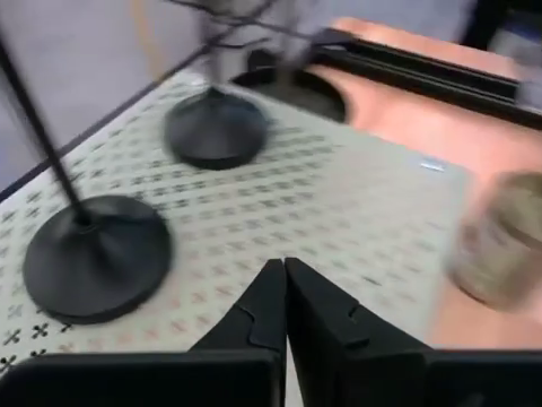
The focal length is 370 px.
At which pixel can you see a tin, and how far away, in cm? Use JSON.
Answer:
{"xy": [516, 240], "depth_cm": 26.9}

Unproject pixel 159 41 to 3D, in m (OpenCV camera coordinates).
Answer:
(-0.709, -1.031, 2.284)

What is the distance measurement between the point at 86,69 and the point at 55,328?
7.507 feet

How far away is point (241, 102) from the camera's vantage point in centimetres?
23.3

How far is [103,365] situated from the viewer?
0.110 ft

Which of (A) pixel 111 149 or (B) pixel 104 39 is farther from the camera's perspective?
(B) pixel 104 39

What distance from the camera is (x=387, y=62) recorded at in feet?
1.817

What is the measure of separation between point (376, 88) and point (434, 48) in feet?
0.514

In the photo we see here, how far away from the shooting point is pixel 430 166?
0.228 metres

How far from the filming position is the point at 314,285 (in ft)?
0.279

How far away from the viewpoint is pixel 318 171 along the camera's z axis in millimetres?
221

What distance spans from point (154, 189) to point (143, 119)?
0.066m

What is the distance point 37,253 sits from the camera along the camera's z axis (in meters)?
0.167

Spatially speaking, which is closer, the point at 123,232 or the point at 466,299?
the point at 123,232

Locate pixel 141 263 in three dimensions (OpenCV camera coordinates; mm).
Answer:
(-60, 28, 164)

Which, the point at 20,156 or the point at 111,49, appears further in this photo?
the point at 111,49

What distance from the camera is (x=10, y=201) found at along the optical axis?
191mm

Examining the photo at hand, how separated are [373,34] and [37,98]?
1.895 meters
